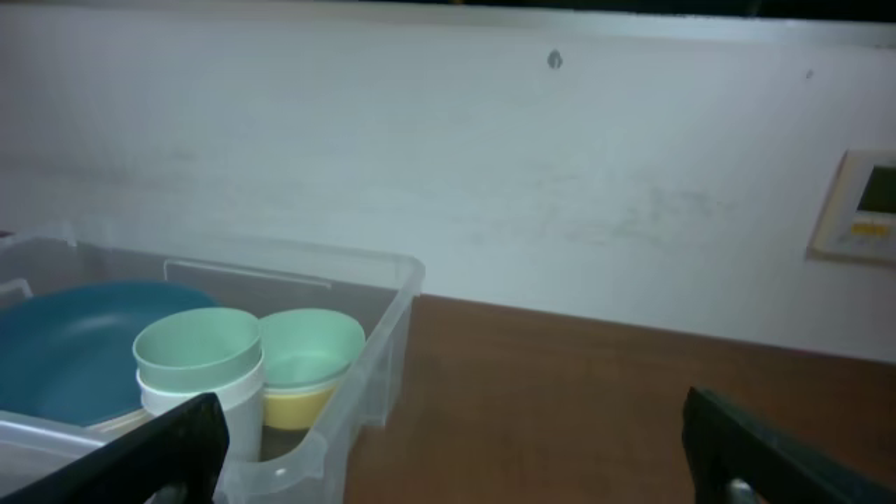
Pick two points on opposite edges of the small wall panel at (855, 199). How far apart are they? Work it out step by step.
True size ≈ 13.1 cm
Opposite edges: (853, 259), (857, 150)
Size in pixels = √((857 - 853)² + (259 - 150)²) = 109 px
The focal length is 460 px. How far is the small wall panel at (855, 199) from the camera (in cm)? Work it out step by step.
Depth = focal length · true size / size in pixels = 460 · 13.1 / 109 = 55.3 cm
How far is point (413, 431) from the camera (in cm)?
41.0
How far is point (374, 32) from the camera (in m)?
0.574
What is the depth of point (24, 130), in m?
0.721
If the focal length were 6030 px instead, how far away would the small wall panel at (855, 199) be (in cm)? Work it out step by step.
Depth = focal length · true size / size in pixels = 6030 · 13.1 / 109 = 724.7 cm
